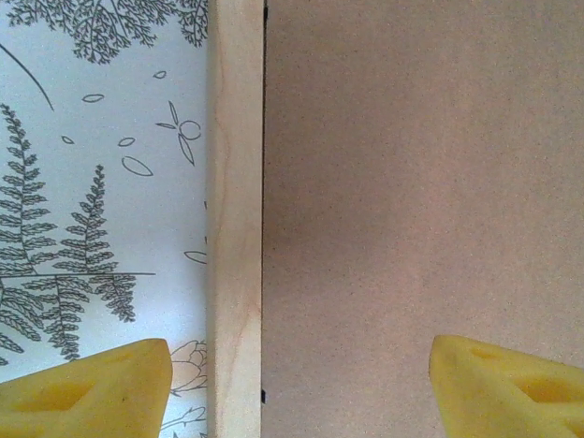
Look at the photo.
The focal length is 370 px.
Q: Estimate the distance that separates the spot at (346, 317) and the spot at (489, 63). Answer in millimeters.
A: 127 millimeters
Q: What depth would a depth sensor at the camera report for the spot at (60, 98), in millimeters?
A: 106 millimeters
Q: What's the distance to the spot at (489, 63) from the camera position, in millimeters?
A: 159 millimeters
Q: Of the two, the spot at (180, 209) and the spot at (346, 317), which one is farther back?
A: The spot at (346, 317)
Q: Would you say the spot at (281, 372) lies more than 200 millimeters from where the camera is?
A: No
Q: In this picture, how far from the camera is the spot at (372, 353), in millimeters?
A: 146 millimeters
